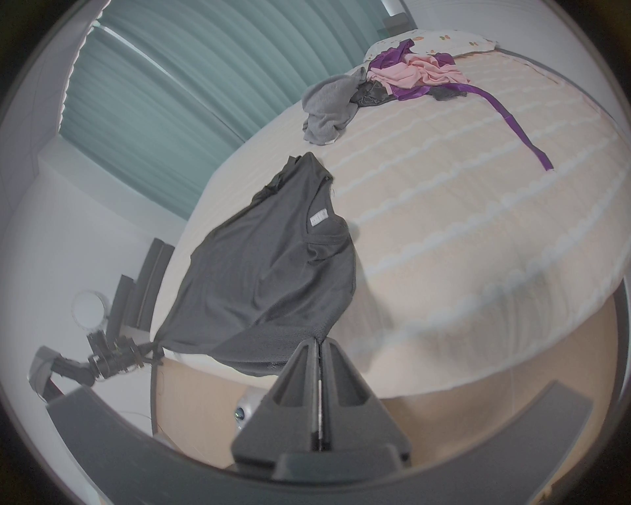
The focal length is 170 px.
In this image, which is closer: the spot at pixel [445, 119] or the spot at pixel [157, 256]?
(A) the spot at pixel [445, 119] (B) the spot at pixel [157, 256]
A

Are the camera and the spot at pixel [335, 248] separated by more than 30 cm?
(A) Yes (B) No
B

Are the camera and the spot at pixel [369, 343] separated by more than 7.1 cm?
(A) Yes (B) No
A

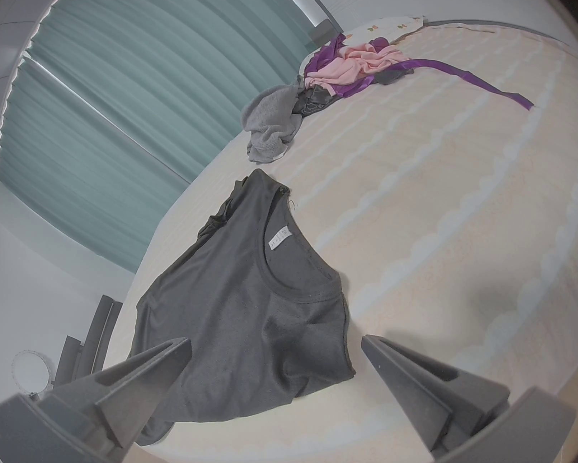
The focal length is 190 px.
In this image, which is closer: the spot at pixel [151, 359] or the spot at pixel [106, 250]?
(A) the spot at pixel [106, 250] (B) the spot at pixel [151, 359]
B

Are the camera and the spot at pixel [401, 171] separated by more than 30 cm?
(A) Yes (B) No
B

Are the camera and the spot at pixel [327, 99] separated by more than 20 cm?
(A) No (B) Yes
B

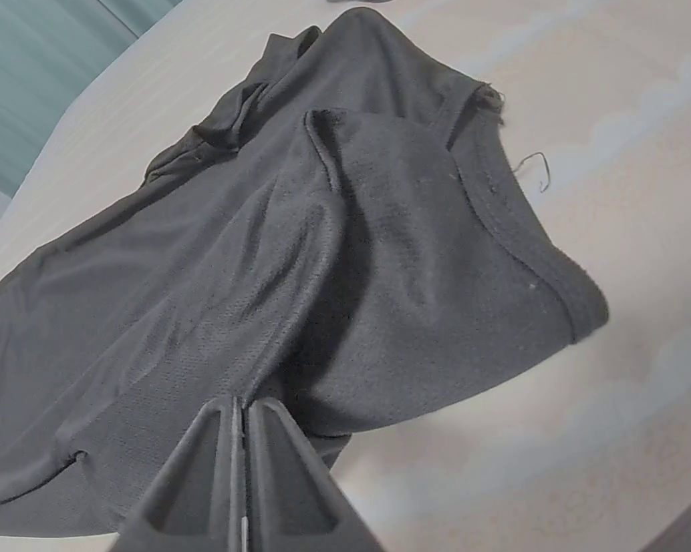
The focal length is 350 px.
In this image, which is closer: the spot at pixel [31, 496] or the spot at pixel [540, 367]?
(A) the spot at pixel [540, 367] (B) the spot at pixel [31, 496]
A

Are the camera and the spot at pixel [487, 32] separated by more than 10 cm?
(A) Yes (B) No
A

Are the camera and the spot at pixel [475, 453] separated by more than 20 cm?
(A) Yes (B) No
B

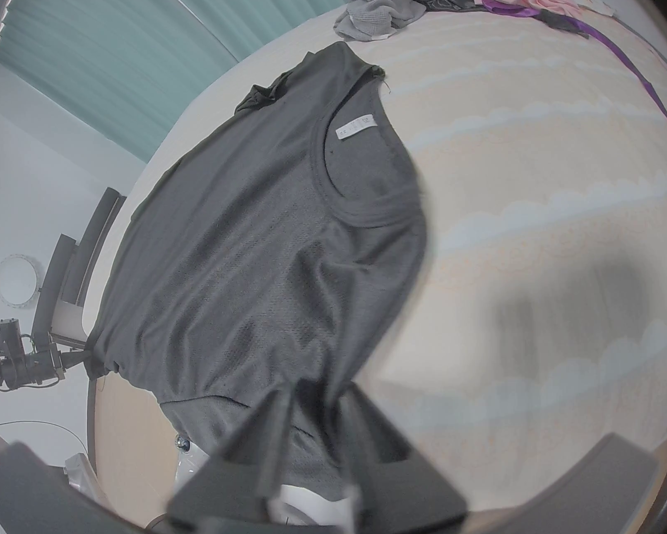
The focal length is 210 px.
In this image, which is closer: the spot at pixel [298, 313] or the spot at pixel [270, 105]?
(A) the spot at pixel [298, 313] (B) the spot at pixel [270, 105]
A

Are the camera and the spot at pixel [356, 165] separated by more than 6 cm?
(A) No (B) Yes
B

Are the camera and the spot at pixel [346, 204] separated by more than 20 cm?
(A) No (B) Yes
A

